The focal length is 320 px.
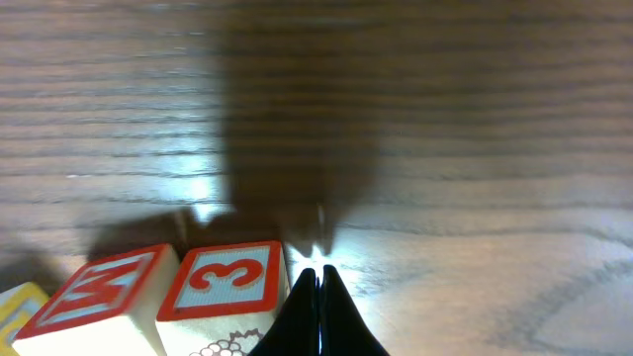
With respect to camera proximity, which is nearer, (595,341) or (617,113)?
(617,113)

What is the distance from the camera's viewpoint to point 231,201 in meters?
0.10

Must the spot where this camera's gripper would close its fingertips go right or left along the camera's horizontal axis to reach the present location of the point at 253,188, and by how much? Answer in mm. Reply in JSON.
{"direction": "left", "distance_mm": 17}

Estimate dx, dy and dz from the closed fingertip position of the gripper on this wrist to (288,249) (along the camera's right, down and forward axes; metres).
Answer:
(-0.008, -0.011, 0.009)

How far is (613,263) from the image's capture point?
112mm

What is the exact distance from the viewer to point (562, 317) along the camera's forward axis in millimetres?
121

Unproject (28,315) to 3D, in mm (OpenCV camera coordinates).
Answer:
(-89, 44, 100)

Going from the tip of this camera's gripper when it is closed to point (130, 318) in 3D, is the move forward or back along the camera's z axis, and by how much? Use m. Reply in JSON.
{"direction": "back", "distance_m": 0.020}

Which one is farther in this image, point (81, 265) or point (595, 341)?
point (595, 341)

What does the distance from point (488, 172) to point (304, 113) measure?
0.06m

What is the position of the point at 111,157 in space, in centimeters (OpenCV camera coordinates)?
(-5.7, -0.5, 8.9)

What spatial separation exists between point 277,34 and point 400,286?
0.09 metres

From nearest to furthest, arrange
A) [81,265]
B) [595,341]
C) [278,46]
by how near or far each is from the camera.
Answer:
[278,46] < [81,265] < [595,341]

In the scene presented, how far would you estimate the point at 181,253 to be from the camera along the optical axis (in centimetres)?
10.3

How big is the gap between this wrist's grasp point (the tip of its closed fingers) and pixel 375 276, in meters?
0.03

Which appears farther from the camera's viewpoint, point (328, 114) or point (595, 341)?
point (595, 341)

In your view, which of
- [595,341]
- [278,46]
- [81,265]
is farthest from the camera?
[595,341]

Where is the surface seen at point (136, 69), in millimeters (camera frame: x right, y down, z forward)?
(-45, -27, 81)

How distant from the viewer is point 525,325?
0.12 m

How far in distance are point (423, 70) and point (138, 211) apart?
0.09m

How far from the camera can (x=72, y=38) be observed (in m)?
0.08

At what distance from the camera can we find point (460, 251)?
0.11m

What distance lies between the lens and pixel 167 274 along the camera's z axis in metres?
0.09

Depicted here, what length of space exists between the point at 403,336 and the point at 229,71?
11.1 centimetres

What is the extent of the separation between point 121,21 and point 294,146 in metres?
0.05

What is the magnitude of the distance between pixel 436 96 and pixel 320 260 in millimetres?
62

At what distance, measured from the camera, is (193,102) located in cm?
8.5
